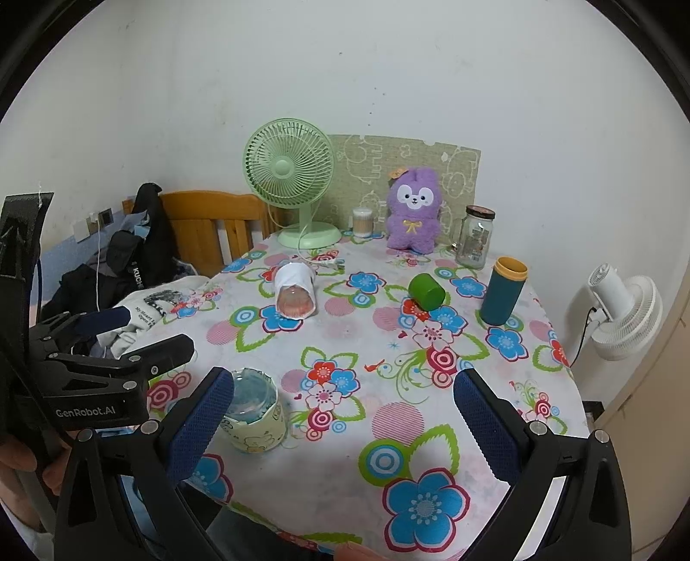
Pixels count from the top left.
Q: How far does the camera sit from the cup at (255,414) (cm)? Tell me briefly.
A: The cup at (255,414) sits about 20.0 cm away.
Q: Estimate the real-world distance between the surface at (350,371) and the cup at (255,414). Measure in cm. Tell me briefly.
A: About 15.5 cm apart.
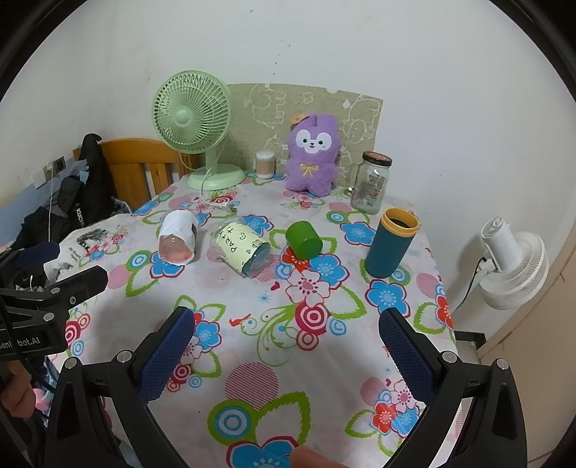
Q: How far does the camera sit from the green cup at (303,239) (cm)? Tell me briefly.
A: The green cup at (303,239) sits about 34.8 cm away.
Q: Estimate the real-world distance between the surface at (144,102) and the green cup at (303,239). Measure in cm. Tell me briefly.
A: About 81.7 cm apart.
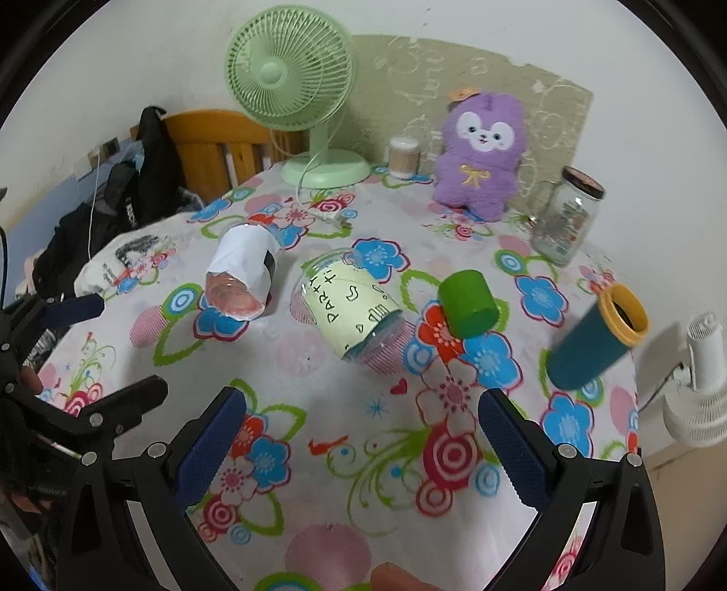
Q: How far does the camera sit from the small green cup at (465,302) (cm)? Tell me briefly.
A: The small green cup at (465,302) sits about 23.3 cm away.
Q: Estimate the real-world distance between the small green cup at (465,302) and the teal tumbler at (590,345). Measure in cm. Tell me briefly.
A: About 12.3 cm apart.
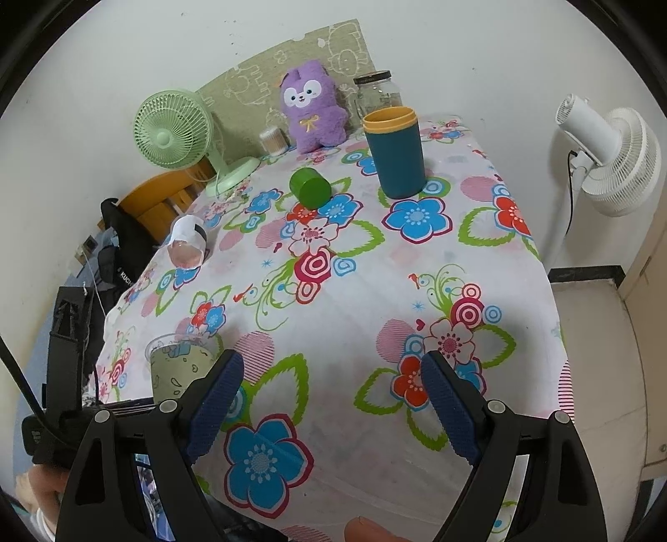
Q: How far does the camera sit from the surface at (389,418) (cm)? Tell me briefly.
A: The surface at (389,418) sits about 15.9 cm away.
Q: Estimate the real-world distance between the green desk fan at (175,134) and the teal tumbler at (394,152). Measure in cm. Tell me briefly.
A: About 47.5 cm apart.
